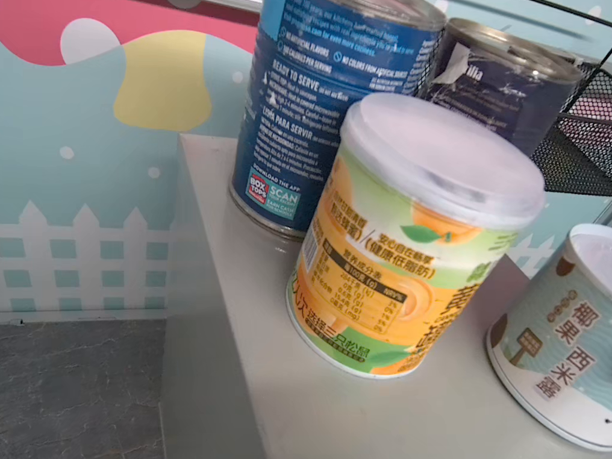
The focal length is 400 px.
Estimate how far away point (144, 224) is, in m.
0.546
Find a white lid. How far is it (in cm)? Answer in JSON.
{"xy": [427, 150], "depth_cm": 13.3}
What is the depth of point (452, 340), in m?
0.208
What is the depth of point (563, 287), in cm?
16.7
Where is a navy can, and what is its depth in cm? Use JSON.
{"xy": [347, 34], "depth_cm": 16.4}
